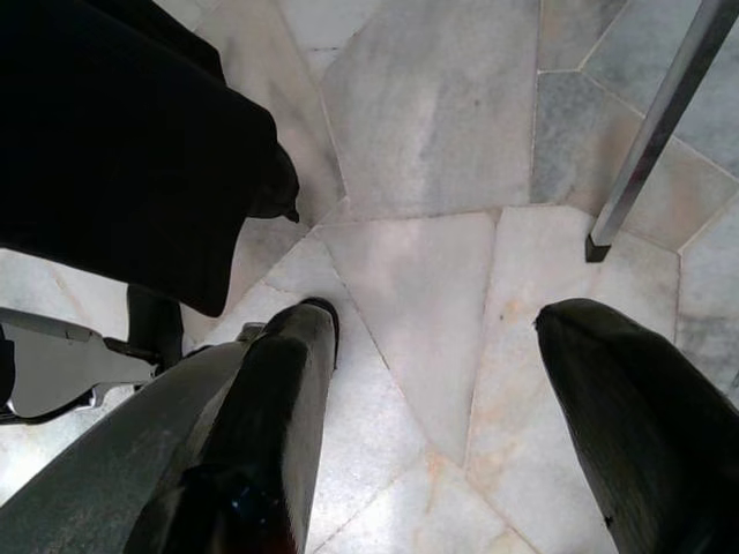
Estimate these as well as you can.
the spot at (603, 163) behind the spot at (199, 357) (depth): 41.8 cm
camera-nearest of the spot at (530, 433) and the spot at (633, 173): the spot at (633, 173)
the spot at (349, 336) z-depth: 62.4 cm
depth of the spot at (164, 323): 61.5 cm
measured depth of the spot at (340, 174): 62.3 cm
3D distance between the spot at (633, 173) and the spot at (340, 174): 34.4 cm
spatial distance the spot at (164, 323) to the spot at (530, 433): 50.2 cm
